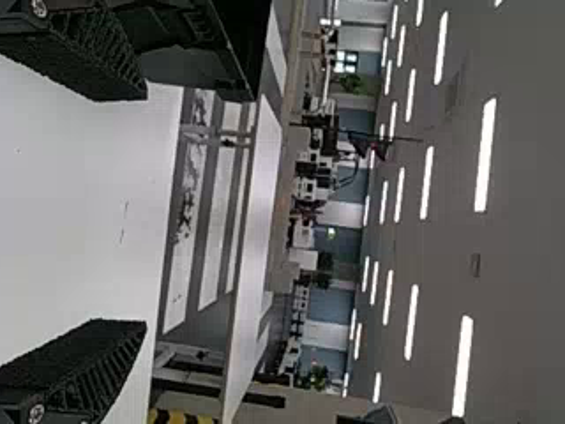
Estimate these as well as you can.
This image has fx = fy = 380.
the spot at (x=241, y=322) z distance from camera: 1.39 m
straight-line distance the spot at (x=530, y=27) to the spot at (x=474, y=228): 2.14 m
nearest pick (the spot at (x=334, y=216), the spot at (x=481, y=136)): the spot at (x=481, y=136)
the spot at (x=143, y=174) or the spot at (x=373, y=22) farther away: the spot at (x=373, y=22)
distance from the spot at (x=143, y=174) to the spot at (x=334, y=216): 13.01 m
